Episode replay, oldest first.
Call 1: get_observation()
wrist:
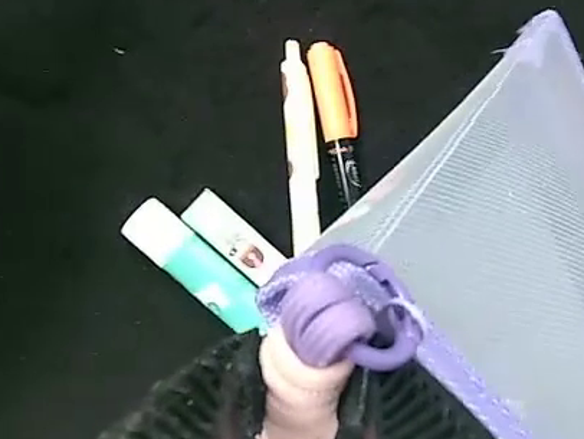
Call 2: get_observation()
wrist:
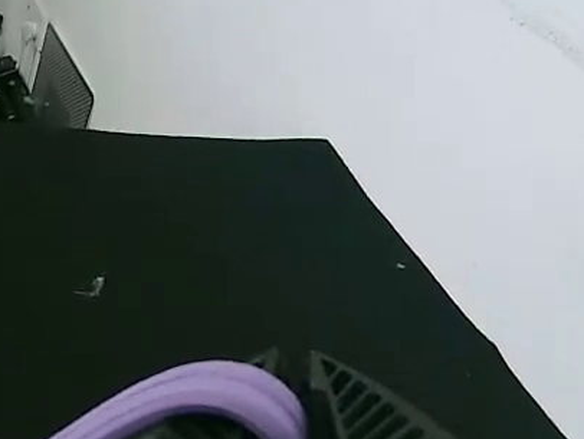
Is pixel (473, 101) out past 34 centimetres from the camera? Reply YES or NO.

YES

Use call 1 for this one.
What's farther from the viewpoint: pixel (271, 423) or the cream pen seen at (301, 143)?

It would be the cream pen seen at (301, 143).

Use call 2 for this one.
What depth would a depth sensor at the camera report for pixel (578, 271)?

42.3 centimetres or so.

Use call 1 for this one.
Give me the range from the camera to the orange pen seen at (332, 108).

The orange pen seen at (332, 108) sits about 28.5 centimetres away.

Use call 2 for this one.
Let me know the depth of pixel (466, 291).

49.4 centimetres from the camera.

